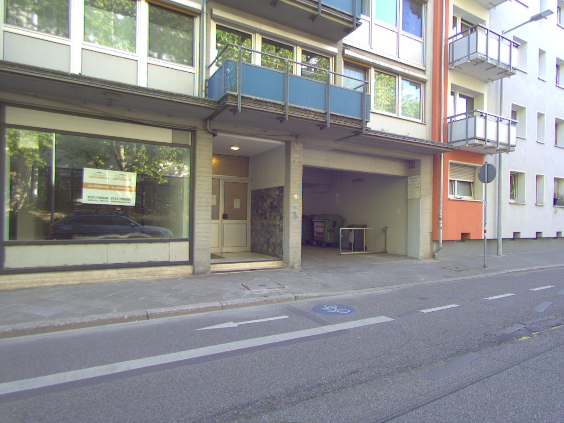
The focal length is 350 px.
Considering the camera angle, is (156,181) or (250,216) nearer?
(250,216)

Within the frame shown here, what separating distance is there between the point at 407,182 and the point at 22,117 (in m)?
11.1

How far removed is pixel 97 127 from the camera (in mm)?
7335

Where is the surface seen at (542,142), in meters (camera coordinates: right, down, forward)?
(12.07, -3.07, 15.88)

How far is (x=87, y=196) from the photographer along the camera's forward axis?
7233 millimetres

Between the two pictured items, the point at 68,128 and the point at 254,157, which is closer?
the point at 68,128

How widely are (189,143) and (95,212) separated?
1418 cm

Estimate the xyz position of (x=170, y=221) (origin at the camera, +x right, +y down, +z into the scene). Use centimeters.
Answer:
(-314, 27, 982)

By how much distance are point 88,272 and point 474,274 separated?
9624 millimetres

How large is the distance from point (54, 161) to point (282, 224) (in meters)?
10.8

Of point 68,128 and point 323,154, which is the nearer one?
point 68,128

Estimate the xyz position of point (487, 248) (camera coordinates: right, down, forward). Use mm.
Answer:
(8461, 1474, 14127)

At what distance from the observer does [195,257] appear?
8161 millimetres

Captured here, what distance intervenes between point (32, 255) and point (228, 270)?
3916 mm

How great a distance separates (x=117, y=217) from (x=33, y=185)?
9.16 metres

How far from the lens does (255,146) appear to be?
10.5 metres

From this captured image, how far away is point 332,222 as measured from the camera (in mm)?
15284

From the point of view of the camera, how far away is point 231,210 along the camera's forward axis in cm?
1133

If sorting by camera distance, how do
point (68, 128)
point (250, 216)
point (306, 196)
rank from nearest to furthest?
point (68, 128) → point (250, 216) → point (306, 196)

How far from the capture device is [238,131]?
873cm

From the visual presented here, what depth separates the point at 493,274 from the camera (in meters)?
9.44

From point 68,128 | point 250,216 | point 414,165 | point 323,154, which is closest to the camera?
point 68,128

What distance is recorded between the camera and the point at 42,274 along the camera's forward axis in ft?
22.3
